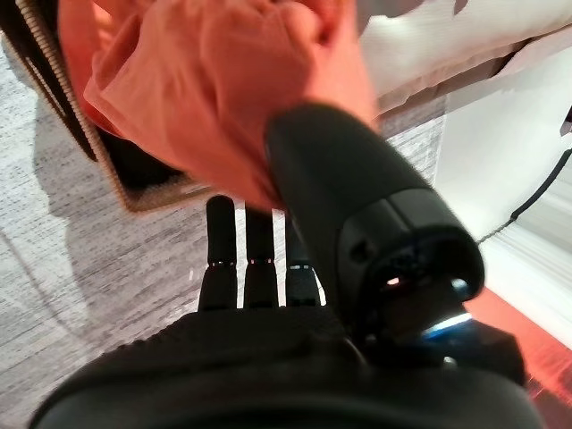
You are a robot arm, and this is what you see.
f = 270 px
Is the spot at (390, 125) more in the foreground than the spot at (369, 68)? True or false?
False

